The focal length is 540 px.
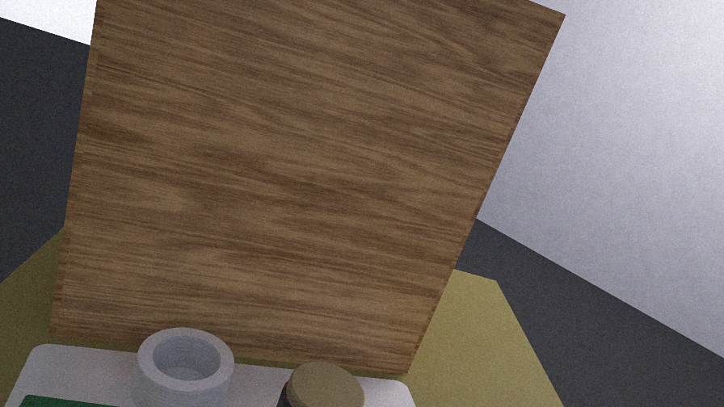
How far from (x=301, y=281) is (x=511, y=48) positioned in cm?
37.9

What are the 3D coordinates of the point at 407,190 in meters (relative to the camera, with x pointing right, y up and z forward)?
(0.056, 0.016, 0.670)

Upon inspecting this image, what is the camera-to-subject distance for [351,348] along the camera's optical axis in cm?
75.6

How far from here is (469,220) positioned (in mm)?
708

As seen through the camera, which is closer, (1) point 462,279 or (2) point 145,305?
(2) point 145,305

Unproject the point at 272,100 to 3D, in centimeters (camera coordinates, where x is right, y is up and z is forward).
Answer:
(-9.7, 11.2, 58.7)

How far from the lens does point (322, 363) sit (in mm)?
568

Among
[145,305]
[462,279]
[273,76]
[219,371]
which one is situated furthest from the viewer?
[462,279]

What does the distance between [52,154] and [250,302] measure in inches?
91.87

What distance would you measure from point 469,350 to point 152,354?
52.9cm

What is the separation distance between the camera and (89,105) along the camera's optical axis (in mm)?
552

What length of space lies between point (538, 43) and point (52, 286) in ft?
2.279

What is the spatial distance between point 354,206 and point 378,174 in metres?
0.050

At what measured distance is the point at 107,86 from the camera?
54.5cm

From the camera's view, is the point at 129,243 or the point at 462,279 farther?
the point at 462,279

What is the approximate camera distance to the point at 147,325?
671 mm

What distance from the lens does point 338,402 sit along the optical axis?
0.523m

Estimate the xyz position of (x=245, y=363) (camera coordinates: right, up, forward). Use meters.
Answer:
(-0.153, -0.211, 0.713)

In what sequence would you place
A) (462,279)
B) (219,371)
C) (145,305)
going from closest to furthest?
(219,371), (145,305), (462,279)

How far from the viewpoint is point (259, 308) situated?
69.6cm

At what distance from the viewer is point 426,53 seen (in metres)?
0.602

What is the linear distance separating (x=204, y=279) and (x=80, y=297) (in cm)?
14.1
